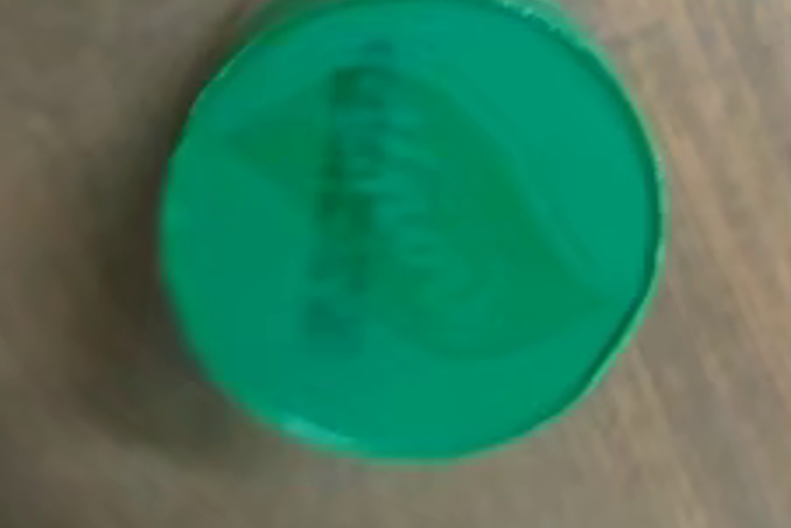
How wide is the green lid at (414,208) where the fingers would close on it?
Roughly 6 cm.
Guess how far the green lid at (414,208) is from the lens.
Roughly 15 cm.
